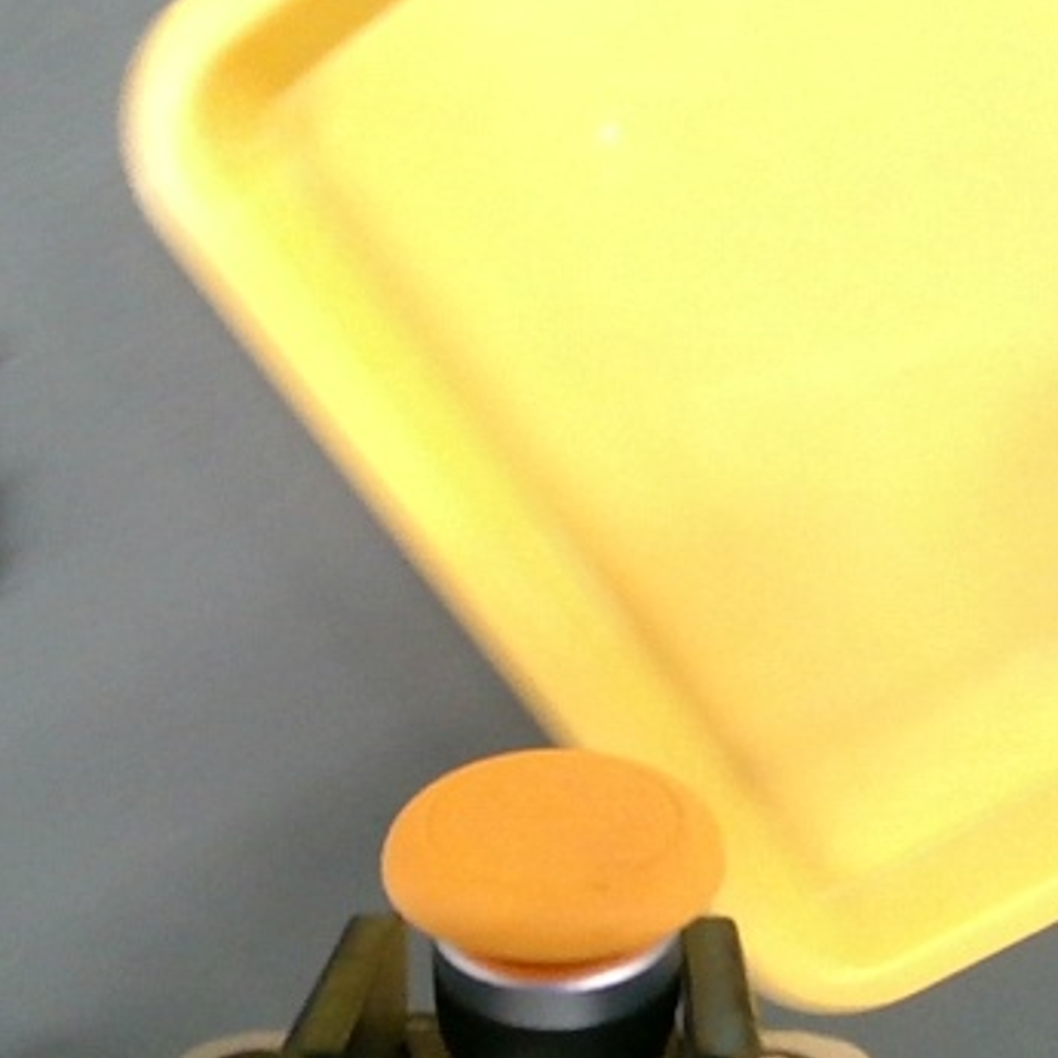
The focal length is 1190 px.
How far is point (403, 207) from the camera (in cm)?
30.5
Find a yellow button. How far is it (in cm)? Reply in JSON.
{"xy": [547, 860], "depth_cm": 13.5}
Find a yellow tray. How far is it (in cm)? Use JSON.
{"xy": [924, 317], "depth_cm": 31.3}
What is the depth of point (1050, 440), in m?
0.33
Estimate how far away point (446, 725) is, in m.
0.36
